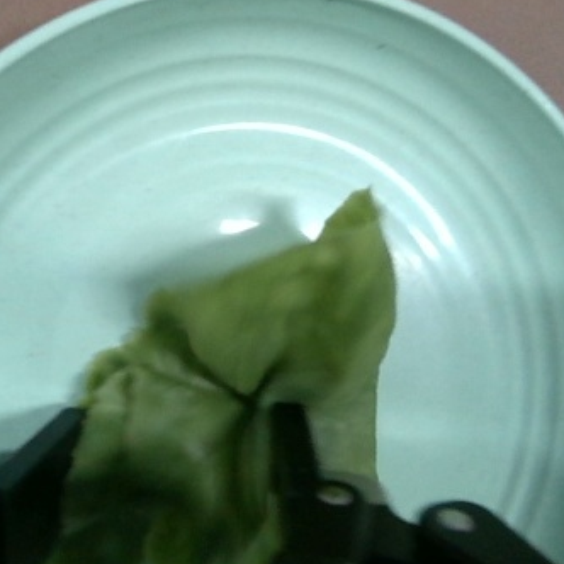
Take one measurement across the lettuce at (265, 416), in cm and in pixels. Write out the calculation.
Physical span ~ 6.7 cm
Edges: (89, 372), (374, 443)
Apparent span = sqrt((374 - 89)**2 + (443 - 372)**2) = 294 px
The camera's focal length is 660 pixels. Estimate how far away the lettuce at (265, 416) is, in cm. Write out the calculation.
Distance = focal length * physical span / apparent span = 660 * 6.7 / 294 = 15.0 cm
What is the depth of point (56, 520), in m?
0.134
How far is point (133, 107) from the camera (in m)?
0.151
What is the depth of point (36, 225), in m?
0.150
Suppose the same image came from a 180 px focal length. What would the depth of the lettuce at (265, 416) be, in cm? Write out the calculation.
Distance = focal length * physical span / apparent span = 180 * 6.7 / 294 = 4.1 cm
